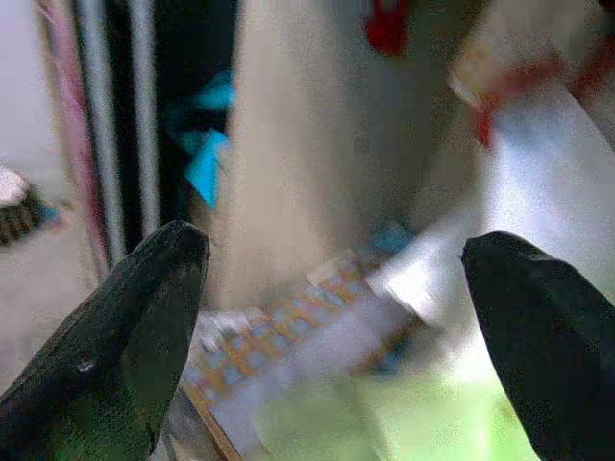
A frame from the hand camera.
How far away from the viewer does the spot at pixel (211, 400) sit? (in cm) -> 48.7
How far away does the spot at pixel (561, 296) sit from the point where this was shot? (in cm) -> 6.7
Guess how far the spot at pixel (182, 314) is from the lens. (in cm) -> 8.3
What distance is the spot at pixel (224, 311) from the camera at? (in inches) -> 24.4
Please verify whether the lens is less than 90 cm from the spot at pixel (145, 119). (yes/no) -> Yes
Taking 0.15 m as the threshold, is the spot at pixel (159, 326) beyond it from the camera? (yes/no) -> No
